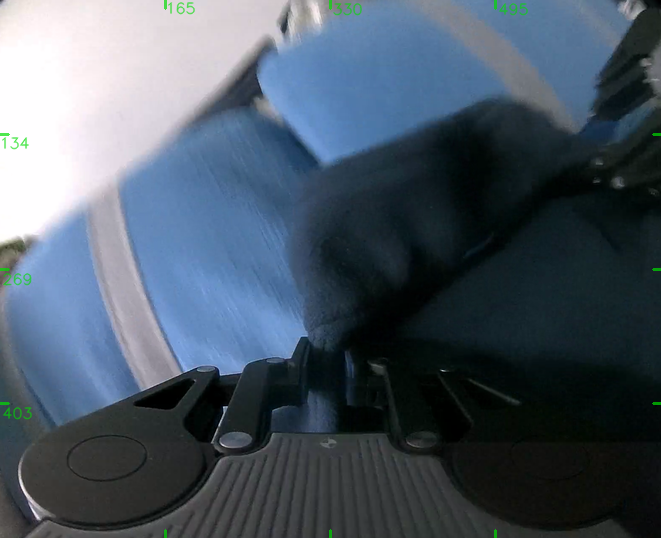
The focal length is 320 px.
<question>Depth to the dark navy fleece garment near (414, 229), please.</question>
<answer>The camera is 140 millimetres from the dark navy fleece garment near (414, 229).</answer>
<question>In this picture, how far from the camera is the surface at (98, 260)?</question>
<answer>I'd estimate 238 millimetres.</answer>
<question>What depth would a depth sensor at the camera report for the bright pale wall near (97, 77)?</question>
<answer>Estimated at 502 millimetres.</answer>
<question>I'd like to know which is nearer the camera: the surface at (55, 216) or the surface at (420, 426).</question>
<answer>It's the surface at (420, 426).</answer>
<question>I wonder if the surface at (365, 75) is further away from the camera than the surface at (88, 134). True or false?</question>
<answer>False.</answer>
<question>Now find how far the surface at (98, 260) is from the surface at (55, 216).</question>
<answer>~627 millimetres</answer>
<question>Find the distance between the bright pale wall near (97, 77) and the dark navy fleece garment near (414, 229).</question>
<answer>Approximately 825 millimetres.</answer>
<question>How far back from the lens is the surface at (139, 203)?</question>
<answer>The surface at (139, 203) sits about 250 millimetres away.</answer>
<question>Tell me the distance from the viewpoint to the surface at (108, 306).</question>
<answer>Somewhere near 231 millimetres.</answer>
